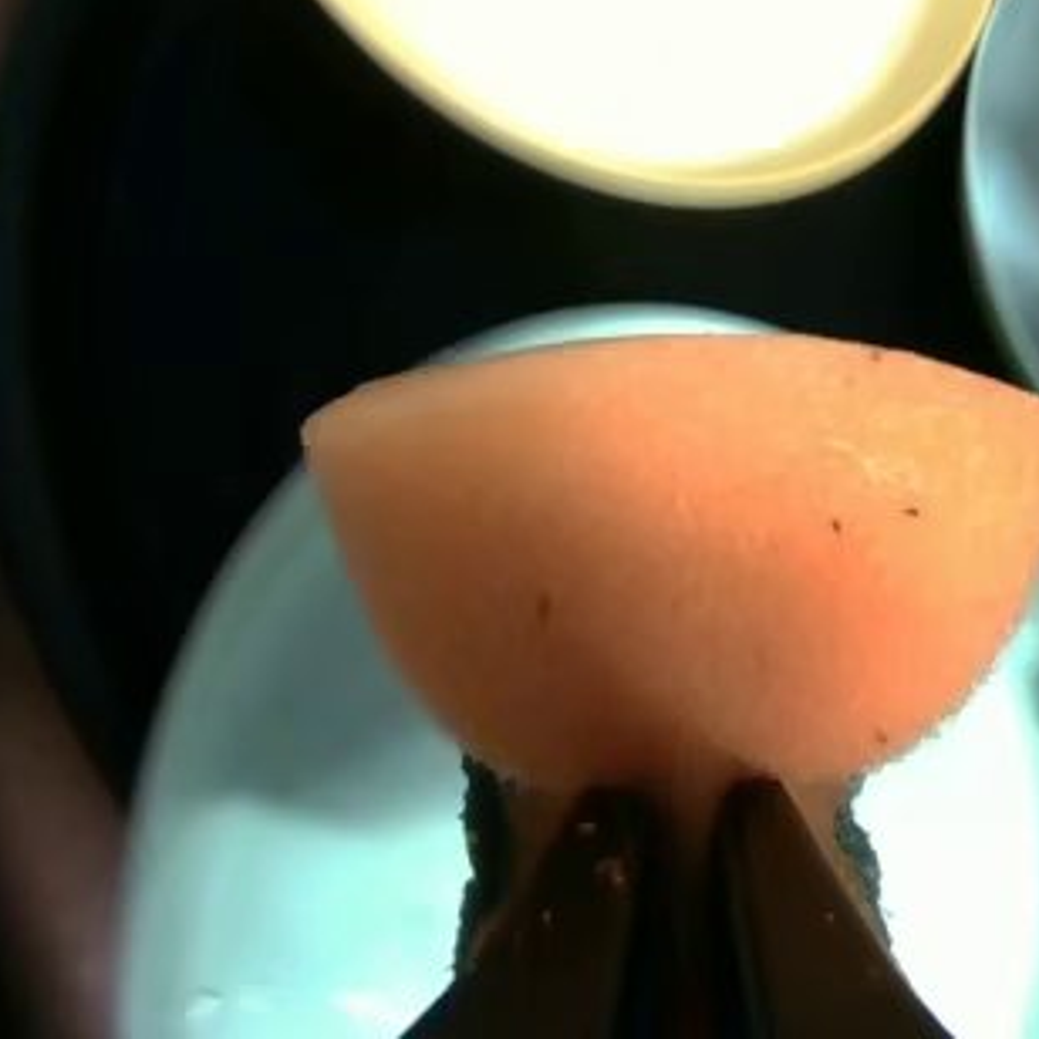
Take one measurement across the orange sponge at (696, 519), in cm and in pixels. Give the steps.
Real size ~ 3.6 cm
Edge pixels: (692, 337), (703, 786)
Size in pixels = sqrt((703 - 692)**2 + (786 - 337)**2) = 449 px
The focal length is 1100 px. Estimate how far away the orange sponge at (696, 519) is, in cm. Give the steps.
Depth = focal length * real size / size in pixels = 1100 * 3.6 / 449 = 8.8 cm
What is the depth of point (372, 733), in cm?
17.4
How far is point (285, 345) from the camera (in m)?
0.197
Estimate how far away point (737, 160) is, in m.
0.230
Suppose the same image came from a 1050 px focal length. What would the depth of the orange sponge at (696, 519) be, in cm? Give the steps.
Depth = focal length * real size / size in pixels = 1050 * 3.6 / 449 = 8.4 cm
